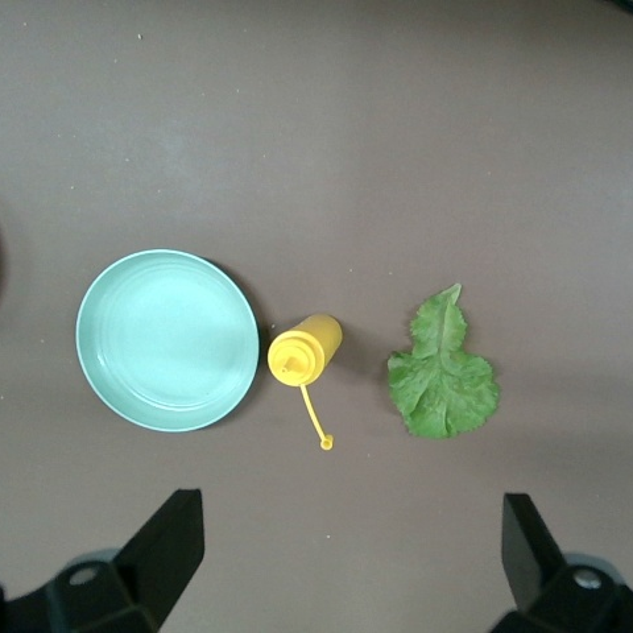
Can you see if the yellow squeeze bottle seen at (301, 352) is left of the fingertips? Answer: Yes.
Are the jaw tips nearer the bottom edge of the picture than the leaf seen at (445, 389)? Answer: Yes.
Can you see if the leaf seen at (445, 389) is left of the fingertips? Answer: No.
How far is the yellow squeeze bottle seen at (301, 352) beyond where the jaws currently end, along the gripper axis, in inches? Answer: 9.9 in.
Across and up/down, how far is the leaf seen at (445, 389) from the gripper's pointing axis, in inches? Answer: Right by 2.9 in and down by 2.5 in.
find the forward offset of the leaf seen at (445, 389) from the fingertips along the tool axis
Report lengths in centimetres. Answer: 39.0 cm.
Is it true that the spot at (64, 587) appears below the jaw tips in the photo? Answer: Yes.
